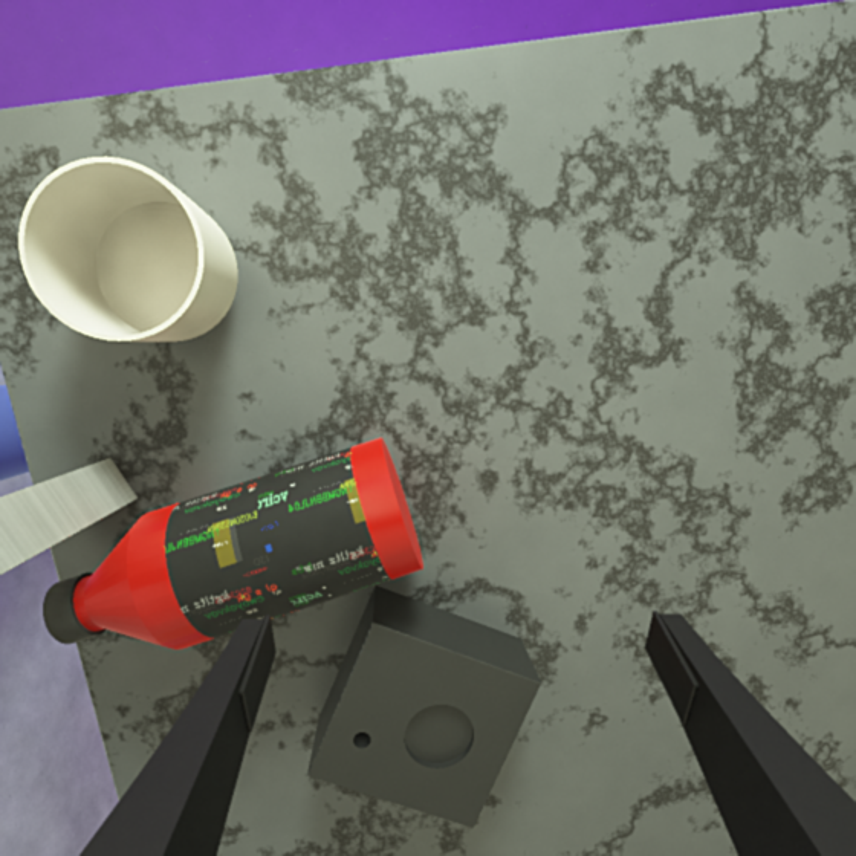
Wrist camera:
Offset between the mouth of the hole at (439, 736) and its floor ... 0.4 cm
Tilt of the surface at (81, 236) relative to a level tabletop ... 88°
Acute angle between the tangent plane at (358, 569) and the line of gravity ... 64°
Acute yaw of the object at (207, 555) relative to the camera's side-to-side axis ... 18°
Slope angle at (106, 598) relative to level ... 35°
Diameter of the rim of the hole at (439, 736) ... 3.5 cm
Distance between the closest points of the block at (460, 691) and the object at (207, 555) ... 1.7 cm
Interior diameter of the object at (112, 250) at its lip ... 6.8 cm
